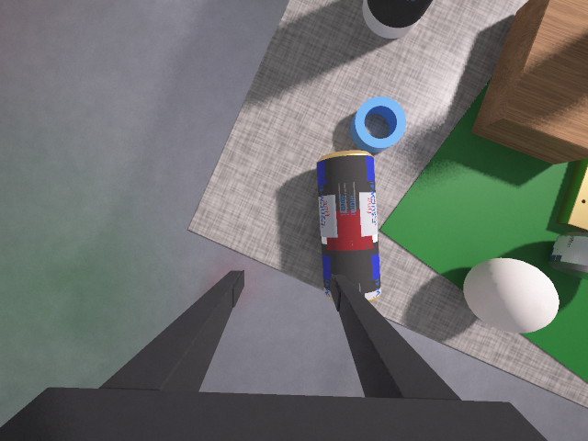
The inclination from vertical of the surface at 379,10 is 0°.
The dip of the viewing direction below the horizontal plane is 88°.
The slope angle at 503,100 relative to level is 90°.
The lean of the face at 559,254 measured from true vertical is 18°.
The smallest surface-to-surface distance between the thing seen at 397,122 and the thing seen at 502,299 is 14.2 cm.
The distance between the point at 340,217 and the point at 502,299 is 15.1 cm.
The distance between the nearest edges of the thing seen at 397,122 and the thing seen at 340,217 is 1.2 cm.
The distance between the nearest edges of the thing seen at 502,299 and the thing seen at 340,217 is 8.3 cm.
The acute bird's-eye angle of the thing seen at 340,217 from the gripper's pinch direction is 84°.
